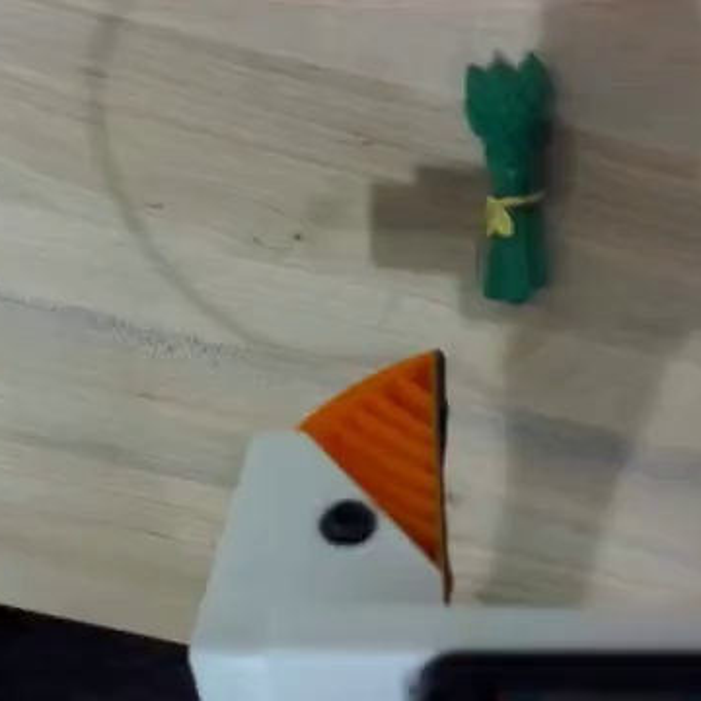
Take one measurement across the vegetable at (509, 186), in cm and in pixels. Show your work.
True span ≈ 10.0 cm
Edge pixels: (509, 61), (509, 302)
Span in pixels = 302 - 61 = 241 px
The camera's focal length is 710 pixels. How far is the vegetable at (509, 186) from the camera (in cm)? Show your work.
Depth = focal length × true span / span in pixels = 710 × 10.0 / 241 = 29.5 cm
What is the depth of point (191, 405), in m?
0.378
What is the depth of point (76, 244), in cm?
34.3
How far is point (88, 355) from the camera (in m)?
0.369
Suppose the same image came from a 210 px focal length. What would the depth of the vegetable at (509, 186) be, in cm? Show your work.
Depth = focal length × true span / span in pixels = 210 × 10.0 / 241 = 8.7 cm
